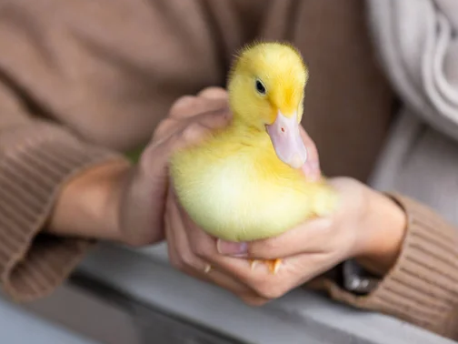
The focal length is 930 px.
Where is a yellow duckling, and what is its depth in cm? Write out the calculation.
Location: (253, 154)
Endpoints: (235, 239), (279, 43)
Apparent span = √((279 − 235)² + (239 − 43)²) = 201 px
Real span ≈ 13.0 cm
Distance = focal length × real span ÷ apparent span = 930 × 13.0 ÷ 201 = 60.1 cm
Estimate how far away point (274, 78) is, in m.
0.556
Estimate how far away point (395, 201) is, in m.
0.787
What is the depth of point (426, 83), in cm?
83.1
